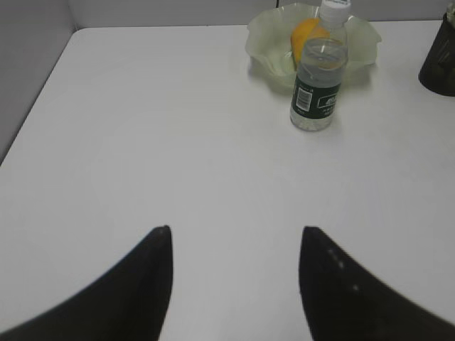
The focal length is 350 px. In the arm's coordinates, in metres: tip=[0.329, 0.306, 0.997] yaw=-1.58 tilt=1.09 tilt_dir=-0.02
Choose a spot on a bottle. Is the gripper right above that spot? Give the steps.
Bottle: pixel (321, 67)
Spot straight below the gripper: below the picture
Error right in the picture ≈ 0.109 m
Error up in the picture ≈ 0.302 m
Picture right, in the arm's axes = (cos(yaw), sin(yaw)) = (cos(-1.58), sin(-1.58)) = (-0.009, -1.000)
Picture up, in the arm's axes = (-sin(yaw), cos(yaw)) = (1.000, -0.009)
Move = error right × picture right + error up × picture up = 0.109 × (-0.009, -1.000) + 0.302 × (1.000, -0.009) = (0.301, -0.112) m
New position = tip + move = (0.329, 0.306) + (0.301, -0.112) = (0.630, 0.194) m
Distance to move = √(0.301² + (-0.112)²) = 0.321 m
Lined up (within 0.02 m)? 0.321 ≥ 0.02, so no
